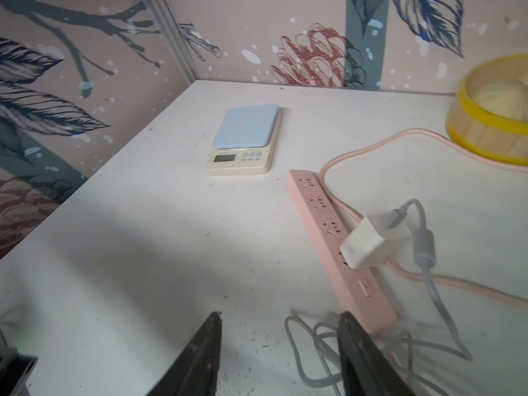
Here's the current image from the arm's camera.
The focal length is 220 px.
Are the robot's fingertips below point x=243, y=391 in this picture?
Nope.
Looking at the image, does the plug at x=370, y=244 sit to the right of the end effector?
Yep.
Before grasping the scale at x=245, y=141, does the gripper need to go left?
Yep.
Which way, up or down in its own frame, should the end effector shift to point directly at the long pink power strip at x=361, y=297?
Down.
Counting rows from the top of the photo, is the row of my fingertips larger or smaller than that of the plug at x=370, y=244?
Larger.
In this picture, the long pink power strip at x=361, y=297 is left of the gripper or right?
Right.
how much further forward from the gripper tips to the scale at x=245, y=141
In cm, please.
About 38.3 centimeters.
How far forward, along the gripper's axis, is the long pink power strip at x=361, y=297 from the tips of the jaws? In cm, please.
About 10.5 centimeters.
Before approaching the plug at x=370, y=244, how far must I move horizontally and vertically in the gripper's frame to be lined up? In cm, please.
Right: 9.4 centimeters and down: 5.6 centimeters.
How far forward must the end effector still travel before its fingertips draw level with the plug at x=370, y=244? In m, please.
About 0.123 meters.
